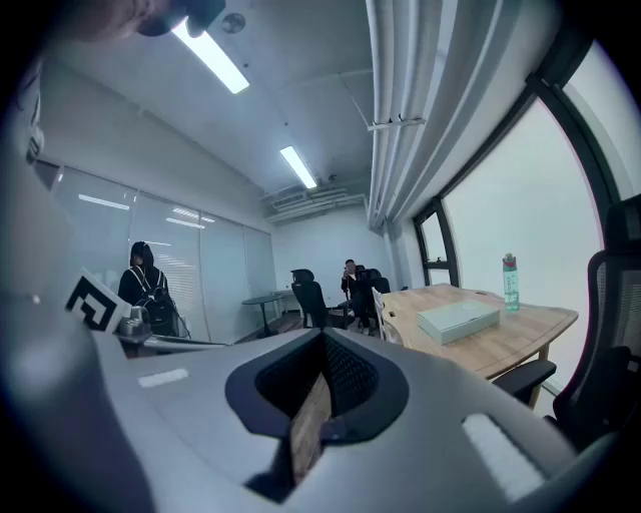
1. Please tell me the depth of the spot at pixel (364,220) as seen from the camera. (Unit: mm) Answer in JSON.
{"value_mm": 3726}
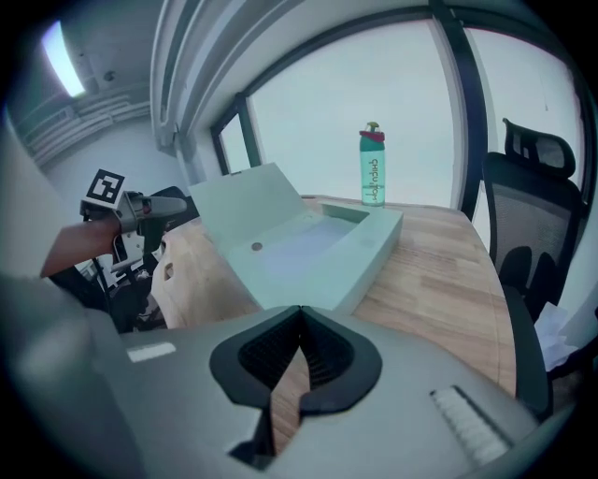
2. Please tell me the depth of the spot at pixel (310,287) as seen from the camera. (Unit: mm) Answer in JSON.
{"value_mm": 140}
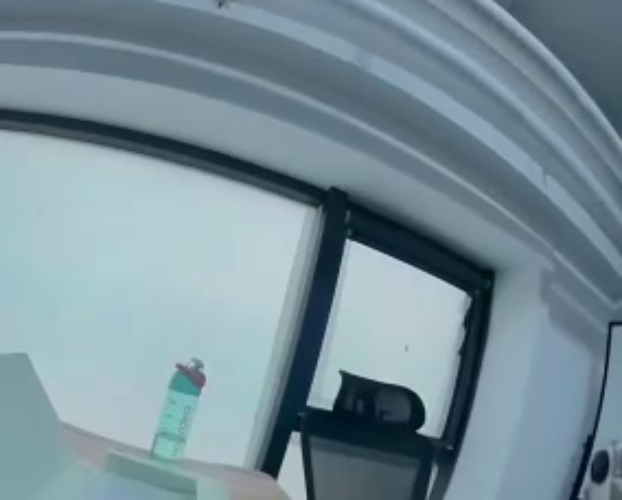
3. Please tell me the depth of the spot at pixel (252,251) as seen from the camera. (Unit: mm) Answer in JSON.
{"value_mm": 1278}
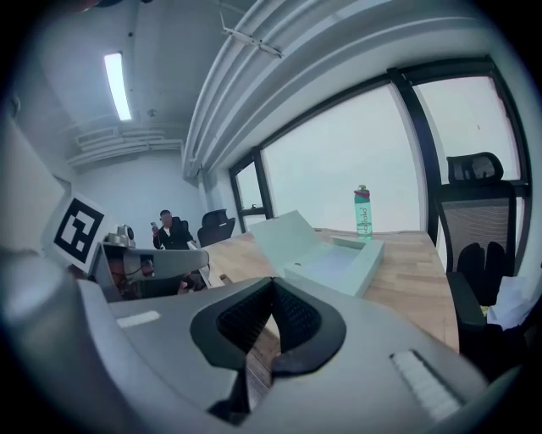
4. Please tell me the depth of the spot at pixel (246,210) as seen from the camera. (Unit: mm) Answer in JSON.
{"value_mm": 2260}
